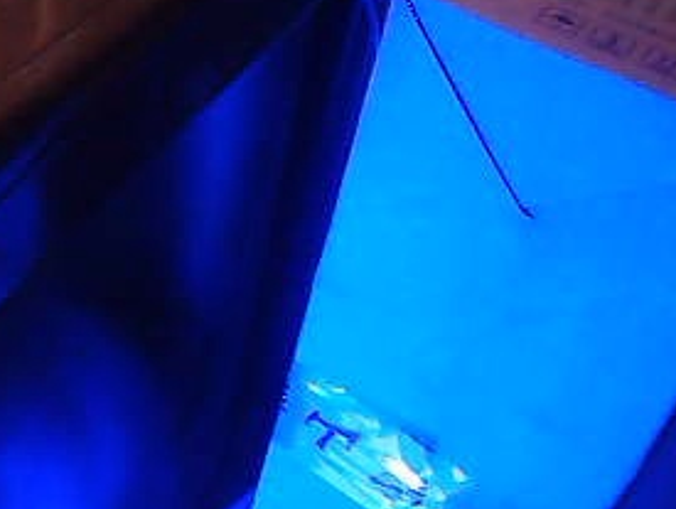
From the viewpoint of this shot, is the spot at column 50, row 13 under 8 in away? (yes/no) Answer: no
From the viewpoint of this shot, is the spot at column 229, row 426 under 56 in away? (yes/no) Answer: yes
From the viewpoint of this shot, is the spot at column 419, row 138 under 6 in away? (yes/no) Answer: no
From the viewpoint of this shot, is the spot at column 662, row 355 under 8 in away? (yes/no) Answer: no
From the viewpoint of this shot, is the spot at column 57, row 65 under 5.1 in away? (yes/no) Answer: no
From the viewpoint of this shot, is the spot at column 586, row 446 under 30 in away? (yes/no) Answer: yes
